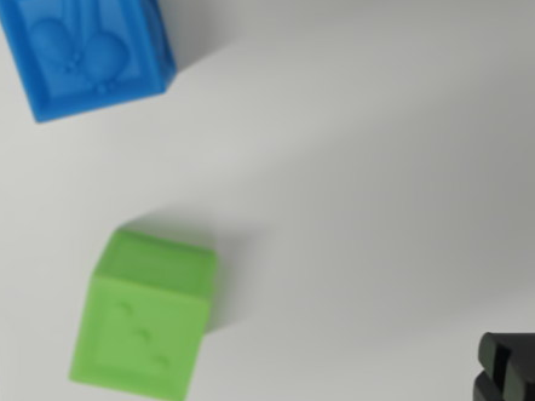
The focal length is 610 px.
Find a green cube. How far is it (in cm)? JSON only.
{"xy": [147, 309], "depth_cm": 26.7}
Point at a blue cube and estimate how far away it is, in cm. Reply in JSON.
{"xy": [82, 23], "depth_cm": 23.4}
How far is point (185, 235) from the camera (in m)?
0.314
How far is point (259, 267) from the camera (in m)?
0.319
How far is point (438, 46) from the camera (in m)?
0.286
